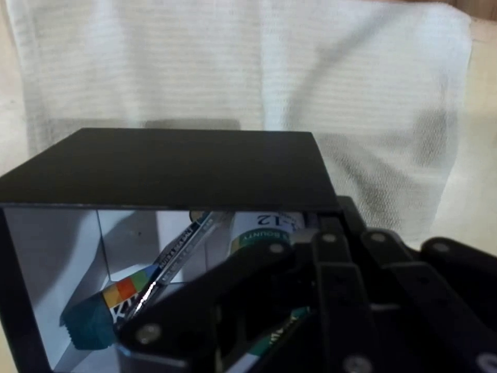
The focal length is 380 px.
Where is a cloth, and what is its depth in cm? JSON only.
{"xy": [169, 61], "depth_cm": 29.3}
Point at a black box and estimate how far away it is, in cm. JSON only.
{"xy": [154, 168], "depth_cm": 17.9}
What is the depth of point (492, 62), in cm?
34.3
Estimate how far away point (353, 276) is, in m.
0.100
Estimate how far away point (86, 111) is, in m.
0.289
